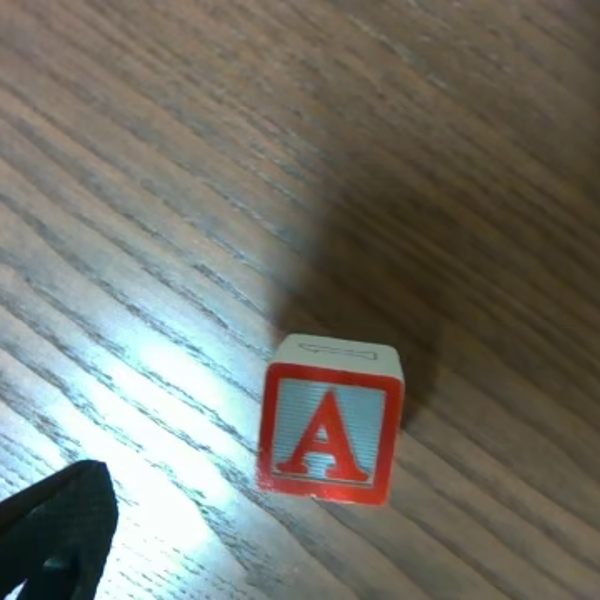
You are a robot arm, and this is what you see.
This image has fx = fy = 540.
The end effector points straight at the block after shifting 0.4 centimetres to the left and 0.6 centimetres up.
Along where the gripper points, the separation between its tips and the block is 2.6 centimetres.
